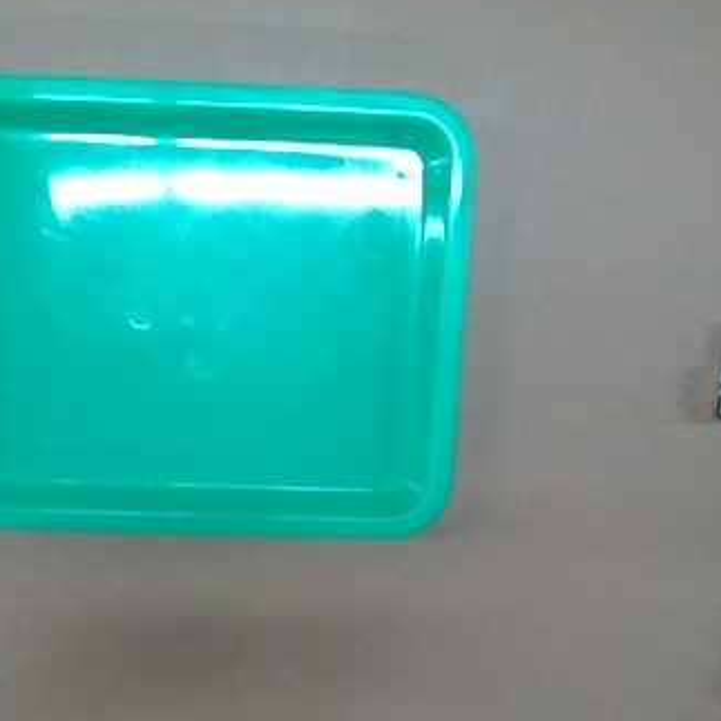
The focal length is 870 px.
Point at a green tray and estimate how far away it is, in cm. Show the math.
Pixel: (184, 293)
Opposite edges: (170, 532), (187, 86)
Apparent span = √((187 - 170)² + (532 - 86)²) = 446 px
Physical span ≈ 26.2 cm
Distance = focal length · physical span / apparent span = 870 · 26.2 / 446 = 51.1 cm
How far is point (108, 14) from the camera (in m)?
0.506
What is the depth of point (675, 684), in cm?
60.1
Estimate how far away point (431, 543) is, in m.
0.575
